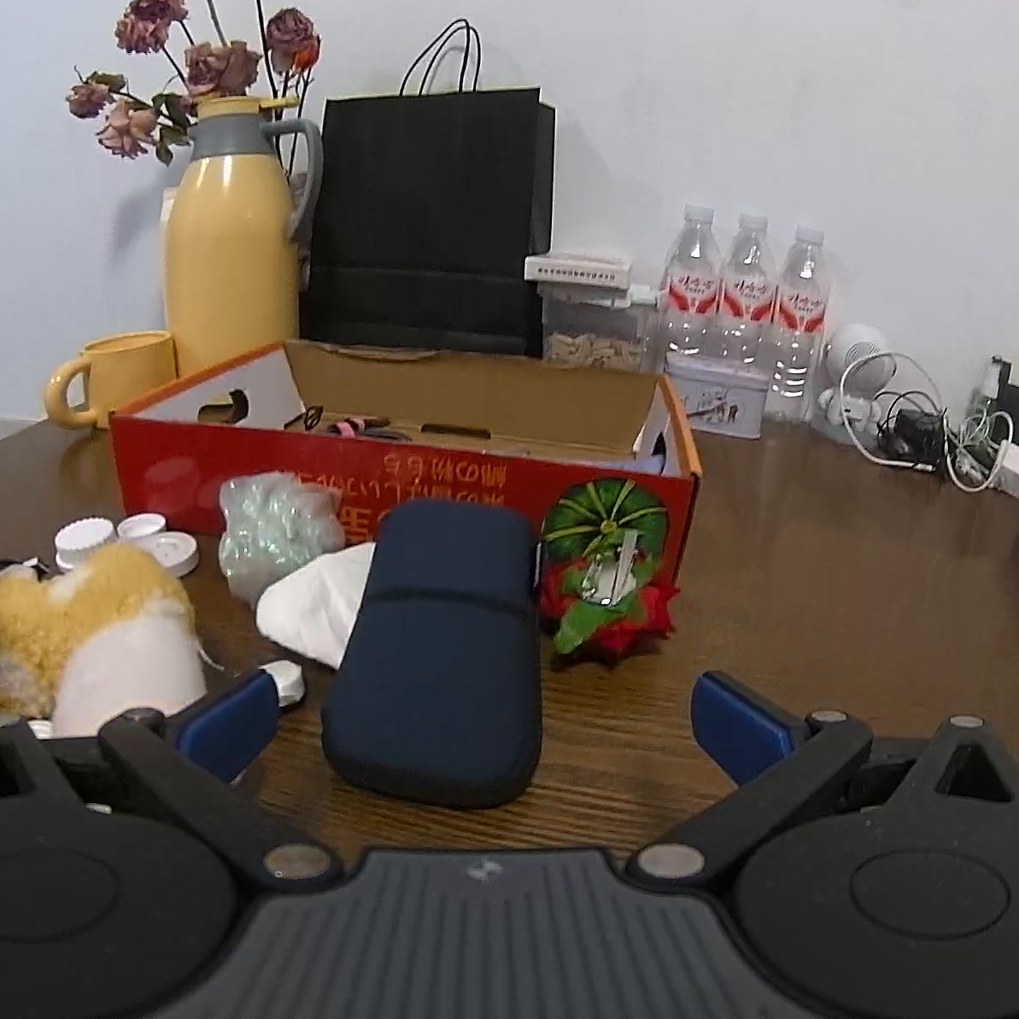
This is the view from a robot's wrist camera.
(1) If the yellow-and-white plush toy at (77, 635) is handed over to where the snack jar at (589, 328) sits, which way does it travel in the image, right or left?
Solution: right
(2) Would the red-green decoration at (606, 584) need a longer hook than the snack jar at (589, 328) to pull it in to the camera?
Solution: no
(3) If a function returns true when its first argument is nearer the camera, does `check(the red-green decoration at (606, 584), the snack jar at (589, 328))` return true?
Solution: yes
